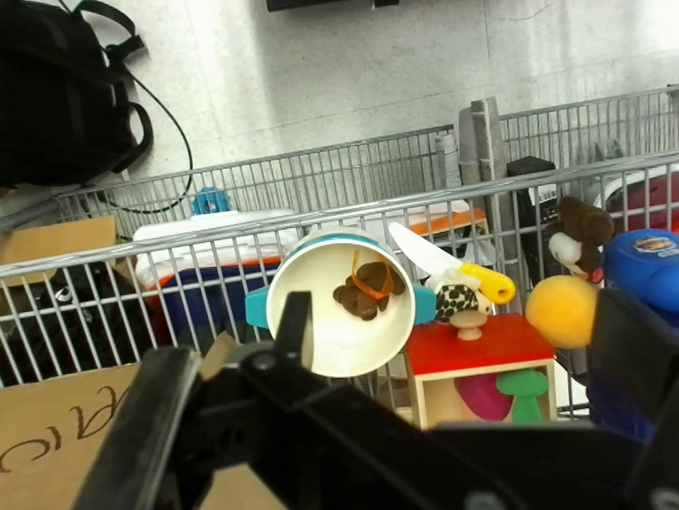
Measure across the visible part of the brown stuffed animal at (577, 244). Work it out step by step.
True size ≈ 5.6 cm
Edge pixels: (568, 267), (593, 207)
Size in the image = √((593 - 568)² + (267 - 207)²) = 65 px
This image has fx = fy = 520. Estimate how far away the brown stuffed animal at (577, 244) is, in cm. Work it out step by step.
Depth = focal length · true size / size in the image = 520 · 5.6 / 65 = 44.8 cm
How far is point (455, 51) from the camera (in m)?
1.102
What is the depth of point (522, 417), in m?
0.430
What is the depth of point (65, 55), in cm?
88.8
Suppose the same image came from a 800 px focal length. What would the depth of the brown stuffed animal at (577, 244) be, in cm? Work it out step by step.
Depth = focal length · true size / size in the image = 800 · 5.6 / 65 = 68.9 cm
